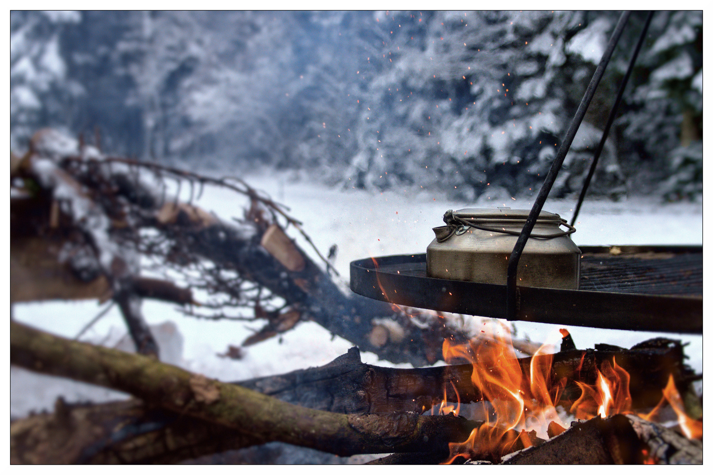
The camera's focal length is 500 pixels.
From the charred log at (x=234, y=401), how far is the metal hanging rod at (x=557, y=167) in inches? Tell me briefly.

It comes to 19.7 inches.

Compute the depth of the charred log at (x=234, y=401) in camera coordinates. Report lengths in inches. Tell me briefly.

I'd say 26.9 inches.

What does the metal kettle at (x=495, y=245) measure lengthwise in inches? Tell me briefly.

Approximately 6.6 inches.

